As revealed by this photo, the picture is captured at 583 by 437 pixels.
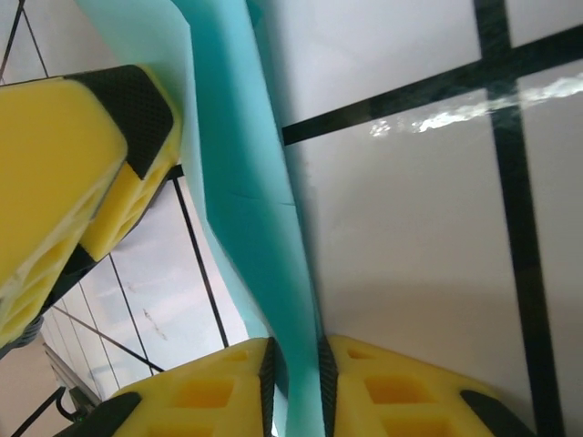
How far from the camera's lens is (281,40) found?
74mm

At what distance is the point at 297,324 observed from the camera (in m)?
0.092

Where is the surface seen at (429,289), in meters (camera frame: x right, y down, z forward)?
(0.026, 0.013, 0.068)

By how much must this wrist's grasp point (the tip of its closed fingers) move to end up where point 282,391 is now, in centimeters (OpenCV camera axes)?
(-0.4, 1.4, 1.0)

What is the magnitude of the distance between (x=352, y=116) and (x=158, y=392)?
2.43 inches

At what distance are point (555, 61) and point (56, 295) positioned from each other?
139 mm

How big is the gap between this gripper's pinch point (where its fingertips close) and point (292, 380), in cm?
1.1

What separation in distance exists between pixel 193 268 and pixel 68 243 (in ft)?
0.202

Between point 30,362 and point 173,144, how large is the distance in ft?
2.368

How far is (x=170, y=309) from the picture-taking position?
16.0 centimetres

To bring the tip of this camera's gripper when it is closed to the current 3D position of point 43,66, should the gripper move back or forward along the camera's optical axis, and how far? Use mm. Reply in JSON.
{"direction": "forward", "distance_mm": 90}

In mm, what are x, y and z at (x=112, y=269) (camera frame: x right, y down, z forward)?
(-102, 27, 204)

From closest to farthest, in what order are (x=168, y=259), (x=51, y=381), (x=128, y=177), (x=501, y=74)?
(x=501, y=74) < (x=128, y=177) < (x=168, y=259) < (x=51, y=381)

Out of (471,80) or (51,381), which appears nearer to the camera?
(471,80)

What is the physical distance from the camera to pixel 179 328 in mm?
160

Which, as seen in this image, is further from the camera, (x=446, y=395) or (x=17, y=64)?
(x=17, y=64)

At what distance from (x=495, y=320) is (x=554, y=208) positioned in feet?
0.071

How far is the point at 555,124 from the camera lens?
0.155ft

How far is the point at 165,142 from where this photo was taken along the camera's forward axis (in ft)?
0.292

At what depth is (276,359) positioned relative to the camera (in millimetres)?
99

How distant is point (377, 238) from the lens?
0.237 feet

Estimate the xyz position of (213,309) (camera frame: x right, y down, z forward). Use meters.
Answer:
(-0.028, 0.032, 0.131)

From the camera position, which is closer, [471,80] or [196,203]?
[471,80]

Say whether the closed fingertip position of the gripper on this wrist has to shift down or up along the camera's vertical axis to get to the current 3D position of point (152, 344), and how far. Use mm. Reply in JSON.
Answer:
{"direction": "down", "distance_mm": 32}

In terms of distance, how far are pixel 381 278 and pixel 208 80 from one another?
59 mm

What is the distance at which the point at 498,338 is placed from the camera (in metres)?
0.061

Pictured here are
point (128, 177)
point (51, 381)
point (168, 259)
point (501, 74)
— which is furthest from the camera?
point (51, 381)
